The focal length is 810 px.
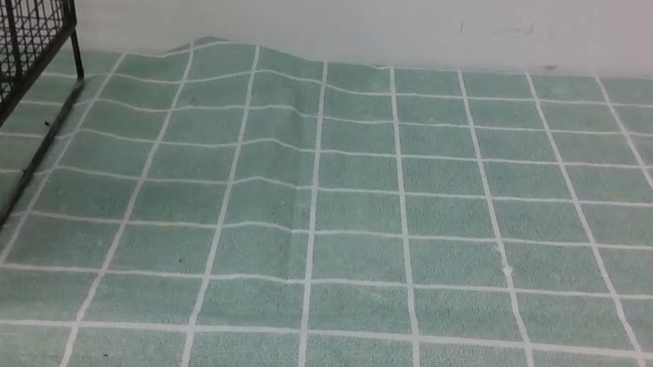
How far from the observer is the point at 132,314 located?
1.189 feet

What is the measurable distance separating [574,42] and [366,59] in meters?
0.146

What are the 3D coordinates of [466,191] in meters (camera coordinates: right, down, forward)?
(0.079, 0.005, 0.458)

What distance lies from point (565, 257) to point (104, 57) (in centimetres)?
34.4

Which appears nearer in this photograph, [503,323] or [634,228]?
[503,323]

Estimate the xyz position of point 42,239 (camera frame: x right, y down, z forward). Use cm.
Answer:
(-14.1, 2.8, 40.5)

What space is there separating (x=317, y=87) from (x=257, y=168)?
108 mm

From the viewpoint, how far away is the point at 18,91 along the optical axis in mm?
439

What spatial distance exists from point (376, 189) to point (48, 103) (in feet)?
0.712

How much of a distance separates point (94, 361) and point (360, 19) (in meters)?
0.322

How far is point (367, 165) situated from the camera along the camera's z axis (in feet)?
1.564

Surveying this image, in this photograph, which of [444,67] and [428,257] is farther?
[444,67]

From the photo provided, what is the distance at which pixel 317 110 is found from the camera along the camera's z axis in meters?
0.526

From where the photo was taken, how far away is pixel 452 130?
1.683 ft

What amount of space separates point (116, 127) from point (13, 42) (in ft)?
0.239

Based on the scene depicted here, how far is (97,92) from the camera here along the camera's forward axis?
532 mm

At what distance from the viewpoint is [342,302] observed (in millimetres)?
374

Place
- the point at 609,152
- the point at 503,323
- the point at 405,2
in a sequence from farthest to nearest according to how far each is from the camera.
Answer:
the point at 405,2, the point at 609,152, the point at 503,323

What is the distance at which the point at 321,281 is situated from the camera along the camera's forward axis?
38.8 cm

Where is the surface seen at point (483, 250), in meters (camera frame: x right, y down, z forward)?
(0.080, 0.034, 0.413)

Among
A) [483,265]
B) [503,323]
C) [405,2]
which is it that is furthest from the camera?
[405,2]

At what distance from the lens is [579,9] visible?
562mm
